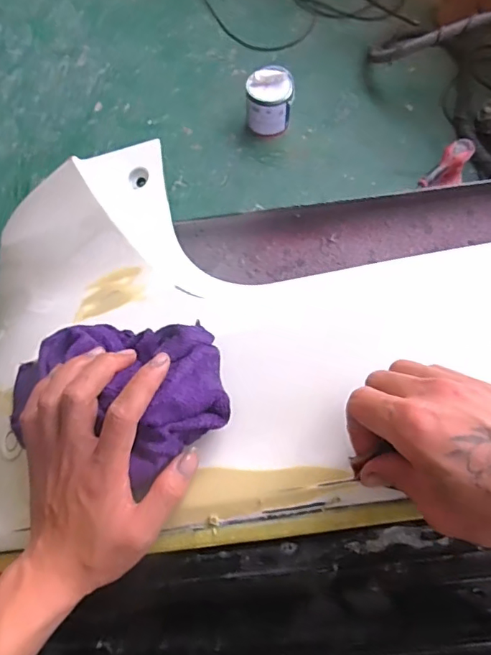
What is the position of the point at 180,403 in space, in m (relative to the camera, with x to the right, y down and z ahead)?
(-0.044, 0.051, 0.338)

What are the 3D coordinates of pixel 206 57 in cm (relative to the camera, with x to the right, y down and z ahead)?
(-15.1, -104.2, 193.8)

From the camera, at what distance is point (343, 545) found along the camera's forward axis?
0.320 meters

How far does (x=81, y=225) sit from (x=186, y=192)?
114.3 cm

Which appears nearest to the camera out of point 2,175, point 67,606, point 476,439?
point 476,439

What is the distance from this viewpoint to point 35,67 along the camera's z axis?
6.556 feet

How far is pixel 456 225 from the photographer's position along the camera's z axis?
0.622 meters

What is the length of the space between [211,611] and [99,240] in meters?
0.380

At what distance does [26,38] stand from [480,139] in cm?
180.9

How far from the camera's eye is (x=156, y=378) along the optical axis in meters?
0.329

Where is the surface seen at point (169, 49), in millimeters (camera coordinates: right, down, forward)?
(-299, -1086, 1967)

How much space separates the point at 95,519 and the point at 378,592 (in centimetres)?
18.1

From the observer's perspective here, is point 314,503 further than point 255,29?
No

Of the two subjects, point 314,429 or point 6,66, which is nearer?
point 314,429

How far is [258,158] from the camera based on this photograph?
1.775 m

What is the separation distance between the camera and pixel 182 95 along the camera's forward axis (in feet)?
6.165

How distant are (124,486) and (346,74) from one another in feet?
6.397

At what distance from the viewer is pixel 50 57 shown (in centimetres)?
201.8

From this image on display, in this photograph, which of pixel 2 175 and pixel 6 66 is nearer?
pixel 2 175

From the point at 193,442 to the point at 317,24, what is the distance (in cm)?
216.2

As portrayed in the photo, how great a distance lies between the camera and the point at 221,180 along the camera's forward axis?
5.629ft

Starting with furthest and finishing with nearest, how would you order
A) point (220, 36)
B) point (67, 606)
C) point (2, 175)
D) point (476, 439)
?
1. point (220, 36)
2. point (2, 175)
3. point (67, 606)
4. point (476, 439)

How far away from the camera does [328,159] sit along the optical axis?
1.727 m
